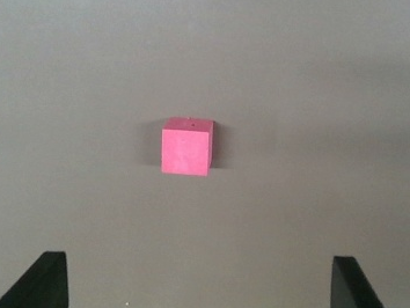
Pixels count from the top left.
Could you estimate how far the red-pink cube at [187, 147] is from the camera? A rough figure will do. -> 571 millimeters.
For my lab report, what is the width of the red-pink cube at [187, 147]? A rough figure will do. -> 65 millimeters.
